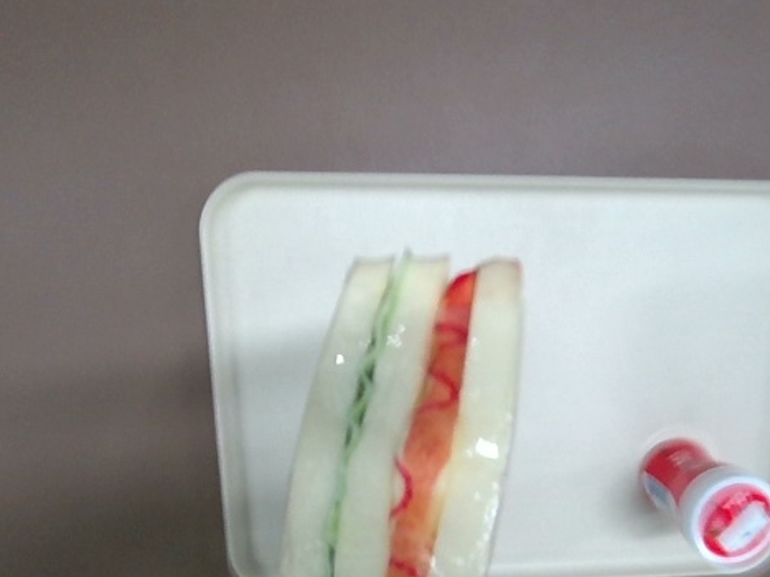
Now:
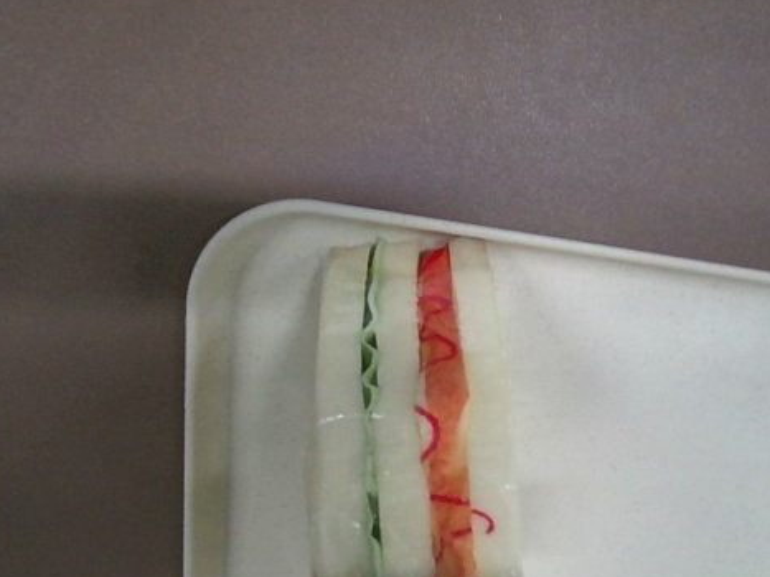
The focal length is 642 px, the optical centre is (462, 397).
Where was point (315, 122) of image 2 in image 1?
[256, 143]
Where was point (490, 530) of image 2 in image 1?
moved
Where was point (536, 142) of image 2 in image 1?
[369, 136]
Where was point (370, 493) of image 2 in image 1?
moved
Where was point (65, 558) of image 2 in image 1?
[149, 403]
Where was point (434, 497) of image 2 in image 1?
moved
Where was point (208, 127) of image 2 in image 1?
[204, 153]
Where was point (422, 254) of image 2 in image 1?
moved
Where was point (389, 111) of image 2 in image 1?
[292, 132]
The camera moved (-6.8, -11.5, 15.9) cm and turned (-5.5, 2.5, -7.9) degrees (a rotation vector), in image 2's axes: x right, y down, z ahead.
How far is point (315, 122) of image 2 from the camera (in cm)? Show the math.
Match in image 1: (256, 143)
Lens distortion: small
Corrected for the turn = (256, 143) rotated by (5.5, -2.5, 7.9) degrees = (258, 34)
Shift in y = 34 - 122 = -88 px
Pixels from centre = 34 - 397 = -363 px
Depth = (focal length × move down - pixels from centre × move ahead) / shift = (642 × (-11.5) - (-363) × 15.9) / (-88) = (-7383 - (-5771.7)) / (-88) = -1611.3 / (-88) = 18.3 cm
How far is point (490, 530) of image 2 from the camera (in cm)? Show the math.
Match in image 1: it moved, so can't triangulate
Depth by eye ≈ 15.3 cm
